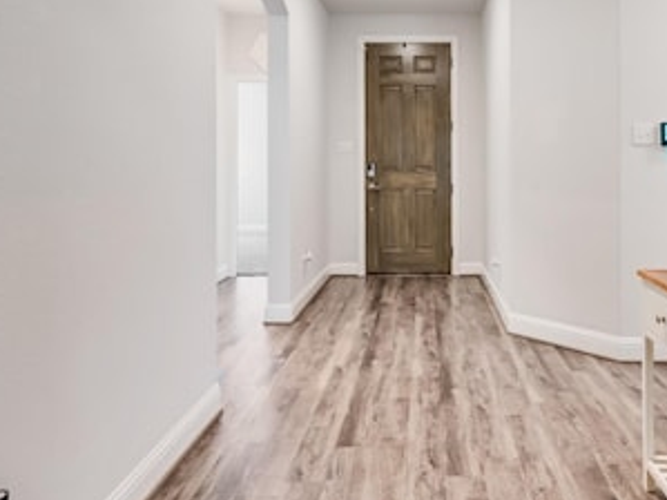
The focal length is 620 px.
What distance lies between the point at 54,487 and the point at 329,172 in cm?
470

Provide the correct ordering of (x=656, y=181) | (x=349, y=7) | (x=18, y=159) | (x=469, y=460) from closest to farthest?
(x=18, y=159) → (x=469, y=460) → (x=656, y=181) → (x=349, y=7)

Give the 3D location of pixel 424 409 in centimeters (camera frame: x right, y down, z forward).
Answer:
(45, 73, 298)

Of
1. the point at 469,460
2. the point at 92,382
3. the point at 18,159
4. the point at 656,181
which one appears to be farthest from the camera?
the point at 656,181

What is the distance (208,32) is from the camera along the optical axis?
2.77 metres

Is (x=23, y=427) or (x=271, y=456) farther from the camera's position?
(x=271, y=456)

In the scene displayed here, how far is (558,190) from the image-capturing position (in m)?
3.70

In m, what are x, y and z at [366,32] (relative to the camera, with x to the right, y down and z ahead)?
(0.35, -2.20, 6.01)

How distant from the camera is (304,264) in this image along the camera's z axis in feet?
16.9

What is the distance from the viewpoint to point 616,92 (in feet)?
10.9

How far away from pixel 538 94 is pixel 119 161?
2689 millimetres

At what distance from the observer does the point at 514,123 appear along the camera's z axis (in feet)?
12.8

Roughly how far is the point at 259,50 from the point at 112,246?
4.77 metres

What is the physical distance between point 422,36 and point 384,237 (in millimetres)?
2073

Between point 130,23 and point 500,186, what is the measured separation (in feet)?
10.2

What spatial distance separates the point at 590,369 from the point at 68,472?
2610mm

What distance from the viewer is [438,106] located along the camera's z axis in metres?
6.01

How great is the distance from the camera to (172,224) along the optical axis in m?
2.48

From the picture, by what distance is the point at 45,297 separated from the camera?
67.0 inches

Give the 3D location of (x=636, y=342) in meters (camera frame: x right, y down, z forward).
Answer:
(1.77, 0.54, 3.45)

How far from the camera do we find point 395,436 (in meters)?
2.71

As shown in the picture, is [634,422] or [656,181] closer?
[634,422]
